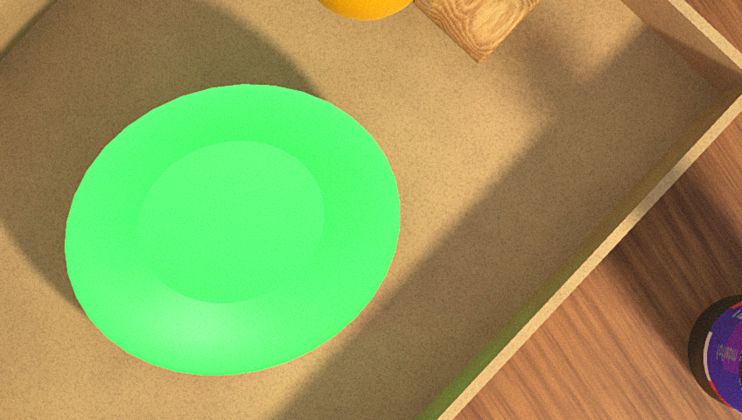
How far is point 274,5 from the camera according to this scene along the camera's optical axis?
2.687 ft

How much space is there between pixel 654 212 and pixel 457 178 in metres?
0.106

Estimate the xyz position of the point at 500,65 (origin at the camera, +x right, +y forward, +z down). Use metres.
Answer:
(0.069, 0.819, -0.077)

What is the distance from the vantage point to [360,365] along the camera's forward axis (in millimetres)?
817

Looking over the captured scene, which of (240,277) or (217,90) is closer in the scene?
(217,90)

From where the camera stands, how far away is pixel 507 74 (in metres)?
0.819

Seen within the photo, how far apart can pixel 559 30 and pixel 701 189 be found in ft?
0.371

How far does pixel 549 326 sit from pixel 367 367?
9.9 cm

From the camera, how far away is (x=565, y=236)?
0.818m

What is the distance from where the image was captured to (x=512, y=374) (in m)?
0.820

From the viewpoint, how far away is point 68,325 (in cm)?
81.7

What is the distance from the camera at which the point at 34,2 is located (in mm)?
787

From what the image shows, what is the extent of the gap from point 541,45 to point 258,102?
169 mm

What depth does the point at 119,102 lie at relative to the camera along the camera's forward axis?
0.819 metres

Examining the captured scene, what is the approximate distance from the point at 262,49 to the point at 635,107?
200 mm

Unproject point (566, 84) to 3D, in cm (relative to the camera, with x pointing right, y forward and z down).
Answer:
(10.3, 81.9, -6.6)

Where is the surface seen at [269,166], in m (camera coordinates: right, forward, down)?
(-0.050, 0.769, -0.022)

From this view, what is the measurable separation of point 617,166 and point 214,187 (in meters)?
0.214

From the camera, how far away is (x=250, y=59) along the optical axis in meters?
0.819

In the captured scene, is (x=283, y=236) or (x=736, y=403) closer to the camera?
(x=736, y=403)
